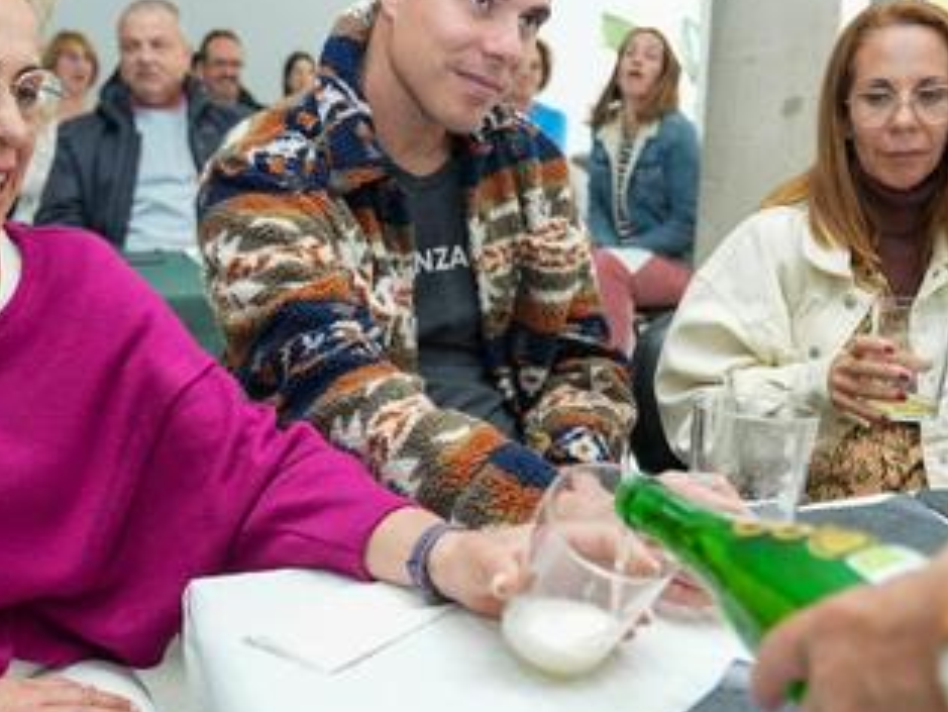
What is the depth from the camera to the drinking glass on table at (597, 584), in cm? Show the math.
Opposite edges: (627, 472), (556, 678)
True size parallel to the image plane ≈ 18.5 cm
Size in pixels = √((627 - 556)² + (678 - 472)²) = 218 px
Focal length ≈ 1200 px
Depth = focal length × true size / size in pixels = 1200 × 18.5 / 218 = 101.8 cm
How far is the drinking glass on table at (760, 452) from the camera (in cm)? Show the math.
Opposite edges: (687, 425), (813, 454)
True size parallel to the image plane ≈ 12.7 cm
Size in pixels = √((813 - 687)² + (454 - 425)²) = 129 px
Depth = focal length × true size / size in pixels = 1200 × 12.7 / 129 = 118.1 cm
